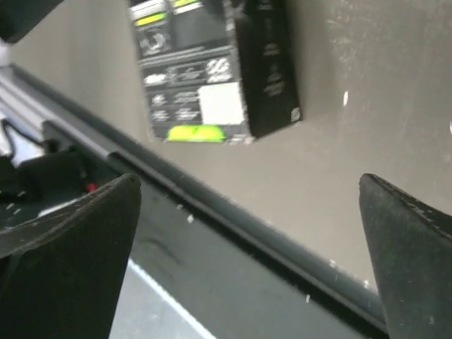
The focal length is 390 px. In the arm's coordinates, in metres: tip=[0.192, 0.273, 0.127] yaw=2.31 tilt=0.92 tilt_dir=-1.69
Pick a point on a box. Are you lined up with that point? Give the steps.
Box: at (212, 36)
Where the gripper would land, going straight down: (373, 132)
Gap right in the picture: about -0.078 m
Gap up in the picture: about 0.054 m
Picture right, in the arm's axes = (cos(yaw), sin(yaw)) = (cos(2.31), sin(2.31)) = (-0.674, 0.739)
Picture up, in the arm's axes = (-sin(yaw), cos(yaw)) = (-0.739, -0.674)
Move = gap right * picture right + gap up * picture up = -0.078 * (-0.674, 0.739) + 0.054 * (-0.739, -0.674) = (0.013, -0.094) m
New position = tip + move = (0.192, 0.273) + (0.013, -0.094) = (0.205, 0.179) m
Length of the move = sqrt(0.013^2 + (-0.094)^2) = 0.095 m
Lined up (within 0.02 m)? 0.095 >= 0.02, so no
